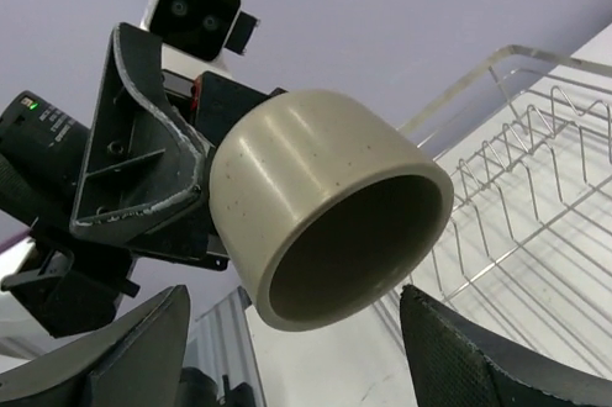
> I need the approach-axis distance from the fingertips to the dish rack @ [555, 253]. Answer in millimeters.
203 mm.
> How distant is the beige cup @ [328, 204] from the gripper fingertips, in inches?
2 in.
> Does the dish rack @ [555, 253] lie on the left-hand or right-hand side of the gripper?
Right.
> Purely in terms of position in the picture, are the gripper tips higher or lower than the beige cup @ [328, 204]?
Lower.
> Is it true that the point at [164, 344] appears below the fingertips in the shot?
Yes.
